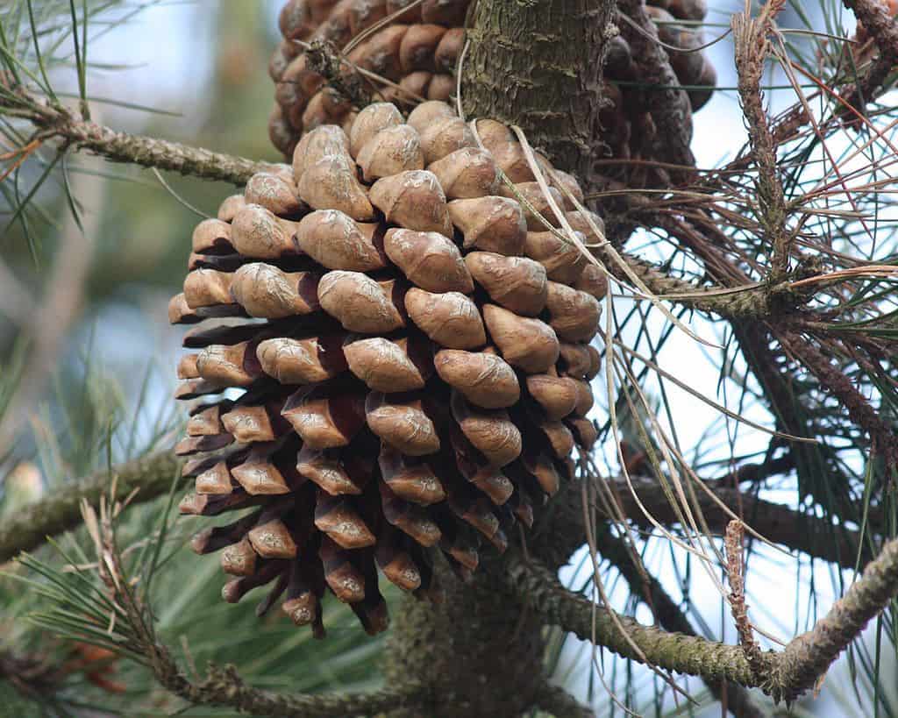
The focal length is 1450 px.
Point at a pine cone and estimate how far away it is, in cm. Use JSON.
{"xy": [381, 360], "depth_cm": 35.0}
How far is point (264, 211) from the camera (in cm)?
37.1
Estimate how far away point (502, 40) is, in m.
0.392
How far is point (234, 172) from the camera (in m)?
0.431
